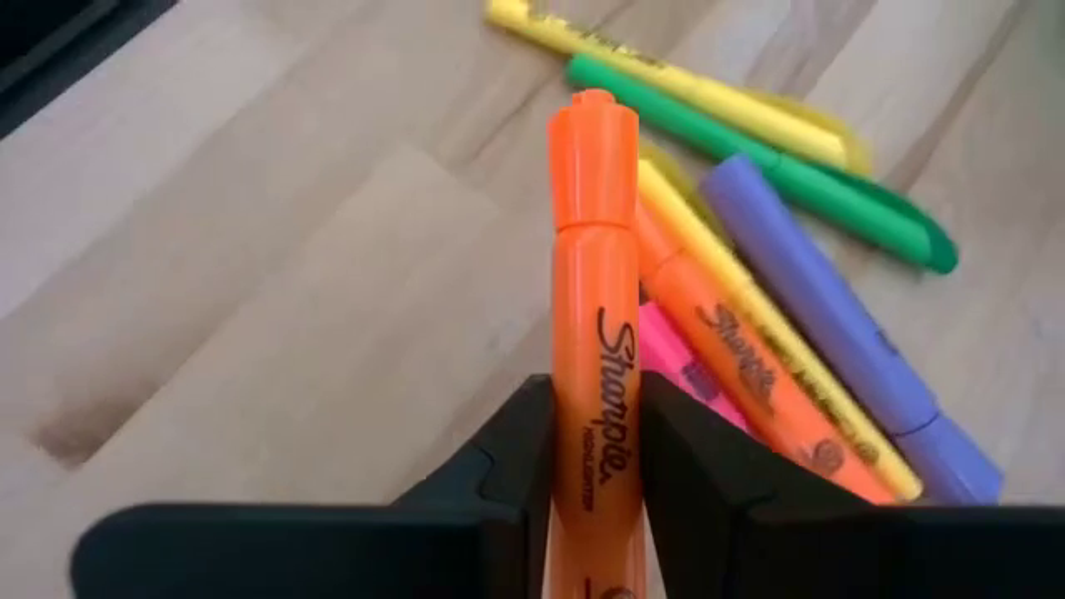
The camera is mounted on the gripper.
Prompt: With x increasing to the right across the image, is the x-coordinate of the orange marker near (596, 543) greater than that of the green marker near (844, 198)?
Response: no

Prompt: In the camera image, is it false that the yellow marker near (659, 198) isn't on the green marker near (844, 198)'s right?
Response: no

